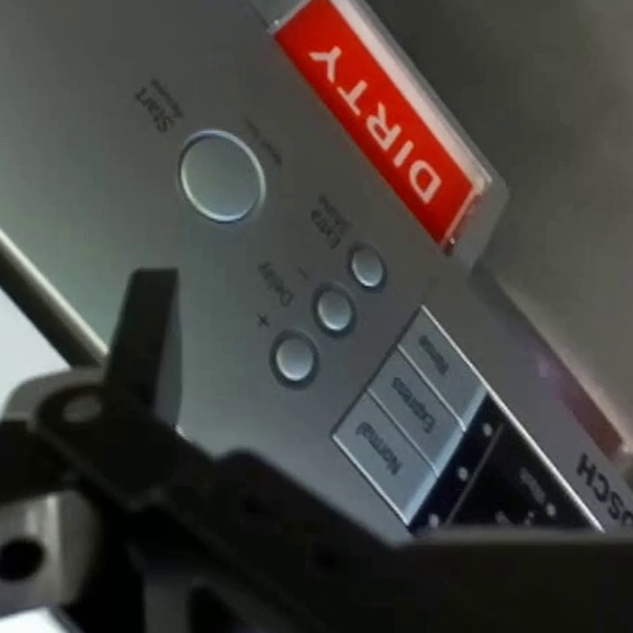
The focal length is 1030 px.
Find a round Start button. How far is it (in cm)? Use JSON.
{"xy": [221, 178], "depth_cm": 23.2}
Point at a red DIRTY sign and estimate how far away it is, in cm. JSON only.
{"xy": [375, 115], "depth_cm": 28.7}
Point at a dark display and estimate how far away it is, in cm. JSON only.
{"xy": [514, 496], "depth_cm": 25.5}
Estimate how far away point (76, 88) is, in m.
0.220
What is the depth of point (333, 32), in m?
0.289
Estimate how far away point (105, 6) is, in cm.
23.2
